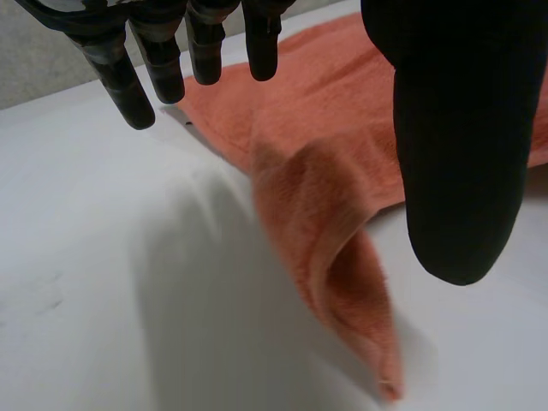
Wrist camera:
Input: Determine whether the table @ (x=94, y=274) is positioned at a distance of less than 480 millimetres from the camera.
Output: Yes.
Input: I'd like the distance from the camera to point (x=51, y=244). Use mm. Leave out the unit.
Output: 316
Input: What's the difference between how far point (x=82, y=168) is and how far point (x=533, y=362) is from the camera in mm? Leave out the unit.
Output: 184
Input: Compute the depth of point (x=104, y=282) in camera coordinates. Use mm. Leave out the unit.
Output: 281
